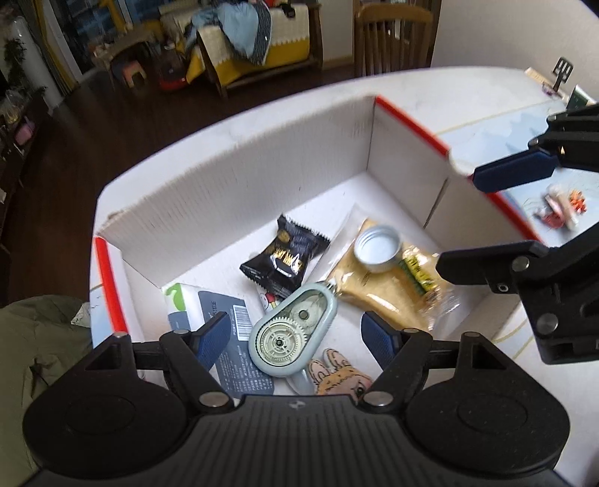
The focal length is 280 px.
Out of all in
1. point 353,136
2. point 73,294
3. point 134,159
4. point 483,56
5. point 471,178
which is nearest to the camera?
point 471,178

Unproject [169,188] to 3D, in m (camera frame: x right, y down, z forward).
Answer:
(-0.099, -0.048, 0.199)

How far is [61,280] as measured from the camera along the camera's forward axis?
3.714ft

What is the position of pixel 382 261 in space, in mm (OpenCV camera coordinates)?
(67, 9, 215)

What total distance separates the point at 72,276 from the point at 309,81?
1.927 meters

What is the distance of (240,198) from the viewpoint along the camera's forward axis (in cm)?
25.1

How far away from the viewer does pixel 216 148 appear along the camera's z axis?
372 mm

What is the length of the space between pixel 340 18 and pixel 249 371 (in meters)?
2.203

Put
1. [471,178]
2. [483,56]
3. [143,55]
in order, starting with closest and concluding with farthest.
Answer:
[471,178], [483,56], [143,55]

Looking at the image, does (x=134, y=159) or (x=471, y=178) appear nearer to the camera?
(x=471, y=178)

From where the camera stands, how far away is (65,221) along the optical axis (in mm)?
1329

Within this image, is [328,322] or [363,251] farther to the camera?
[363,251]

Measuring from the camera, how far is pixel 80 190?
144.4cm

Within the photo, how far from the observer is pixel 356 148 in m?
0.283

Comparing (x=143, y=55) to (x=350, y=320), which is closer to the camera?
(x=350, y=320)

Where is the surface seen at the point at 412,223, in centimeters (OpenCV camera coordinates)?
(12.5, -2.9, 28.7)

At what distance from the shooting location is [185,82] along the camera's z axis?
5.784 feet

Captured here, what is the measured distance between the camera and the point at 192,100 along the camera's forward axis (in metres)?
1.743

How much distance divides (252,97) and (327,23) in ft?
2.550

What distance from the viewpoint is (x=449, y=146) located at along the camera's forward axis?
34.7 centimetres

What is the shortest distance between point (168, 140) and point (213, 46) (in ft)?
2.142

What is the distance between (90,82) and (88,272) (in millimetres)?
3379

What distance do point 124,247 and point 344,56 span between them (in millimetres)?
2221
